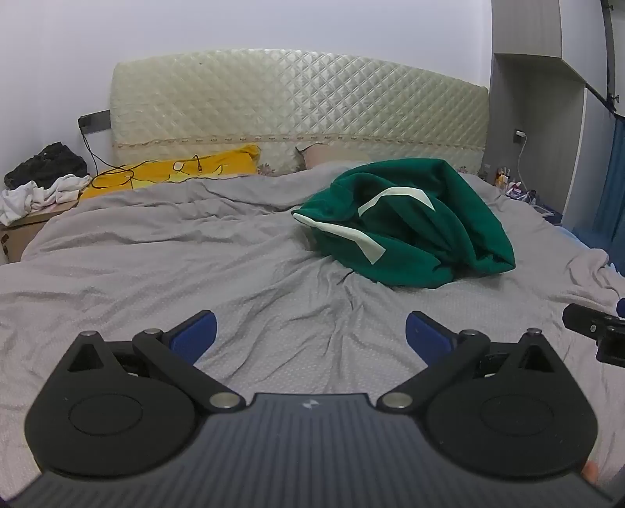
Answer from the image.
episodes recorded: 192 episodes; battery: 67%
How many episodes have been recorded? 192 episodes have been recorded.
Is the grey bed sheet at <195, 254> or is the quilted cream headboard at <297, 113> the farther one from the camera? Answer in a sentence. Looking at the grey bed sheet at <195, 254> and the quilted cream headboard at <297, 113>, the one further back is the quilted cream headboard.
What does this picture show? A gripper is held over a bed in a bedroom, with crumpled fabric lying on the bedding and a headboard against the wall behind.
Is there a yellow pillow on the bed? Yes, there is.
